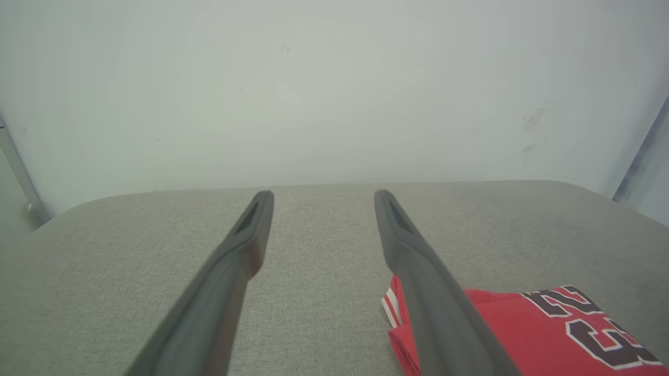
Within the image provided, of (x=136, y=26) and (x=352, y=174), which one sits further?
(x=352, y=174)

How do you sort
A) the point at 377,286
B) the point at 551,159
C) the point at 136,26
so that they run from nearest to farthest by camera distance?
the point at 377,286 → the point at 136,26 → the point at 551,159

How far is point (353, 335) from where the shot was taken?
0.742 feet

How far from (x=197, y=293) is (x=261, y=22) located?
2.036 feet

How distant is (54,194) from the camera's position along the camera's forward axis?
0.637 meters

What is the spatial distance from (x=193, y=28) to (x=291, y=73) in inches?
8.73

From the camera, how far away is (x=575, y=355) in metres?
0.183

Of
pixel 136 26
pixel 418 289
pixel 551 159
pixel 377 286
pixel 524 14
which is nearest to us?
pixel 418 289

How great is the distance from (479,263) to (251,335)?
0.880 feet

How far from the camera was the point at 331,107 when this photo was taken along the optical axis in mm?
646

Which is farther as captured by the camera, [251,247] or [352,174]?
[352,174]

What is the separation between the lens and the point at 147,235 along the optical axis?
340 millimetres

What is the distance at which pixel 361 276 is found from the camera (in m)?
0.286

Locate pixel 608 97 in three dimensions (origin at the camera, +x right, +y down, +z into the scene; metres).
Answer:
(0.869, -0.257, 0.770)

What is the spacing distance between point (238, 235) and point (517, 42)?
85.2cm

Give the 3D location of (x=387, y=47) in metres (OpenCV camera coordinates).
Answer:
(0.127, -0.312, 0.609)

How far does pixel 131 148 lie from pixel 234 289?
0.728m

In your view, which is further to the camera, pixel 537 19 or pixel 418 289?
pixel 537 19

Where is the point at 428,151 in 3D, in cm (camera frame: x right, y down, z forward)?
(27.2, -7.8, 74.2)

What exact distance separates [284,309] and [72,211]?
43.7 centimetres

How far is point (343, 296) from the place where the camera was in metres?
0.262

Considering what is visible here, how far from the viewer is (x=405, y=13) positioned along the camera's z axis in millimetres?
587

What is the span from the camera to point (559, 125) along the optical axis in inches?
30.88
